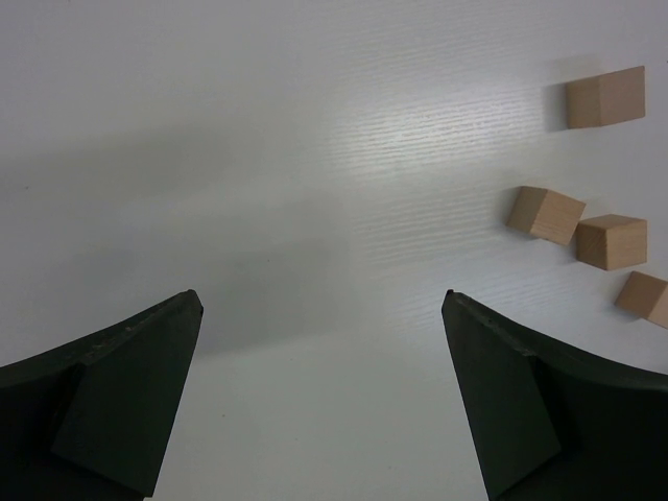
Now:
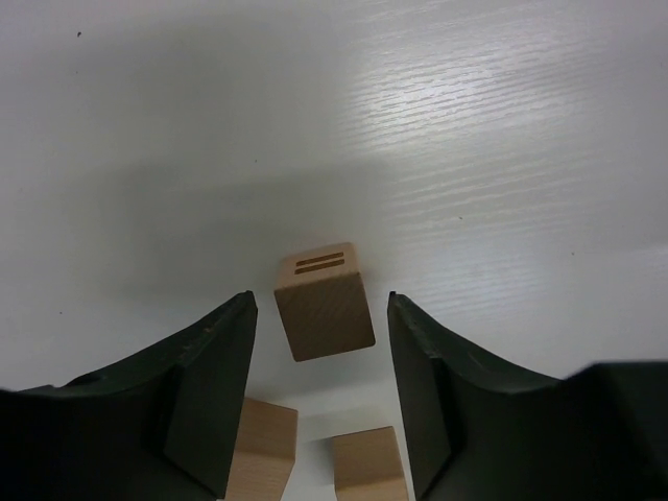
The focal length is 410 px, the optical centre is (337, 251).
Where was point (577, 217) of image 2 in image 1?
out of view
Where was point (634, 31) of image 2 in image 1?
out of view
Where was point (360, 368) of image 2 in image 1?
[602, 165]
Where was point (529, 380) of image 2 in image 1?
on the gripper
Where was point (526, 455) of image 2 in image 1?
on the gripper
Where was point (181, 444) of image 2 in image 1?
on the gripper
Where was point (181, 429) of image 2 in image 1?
on the gripper
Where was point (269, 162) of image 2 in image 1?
[572, 20]
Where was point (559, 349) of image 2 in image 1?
out of view
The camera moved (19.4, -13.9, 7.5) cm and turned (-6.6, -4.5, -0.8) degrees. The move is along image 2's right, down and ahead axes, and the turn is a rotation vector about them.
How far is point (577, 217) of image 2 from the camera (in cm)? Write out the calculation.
In image 1: out of view, so can't triangulate
Depth ~ 16.0 cm
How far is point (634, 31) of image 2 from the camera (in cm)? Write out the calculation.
In image 1: out of view, so can't triangulate
Depth ~ 13.8 cm
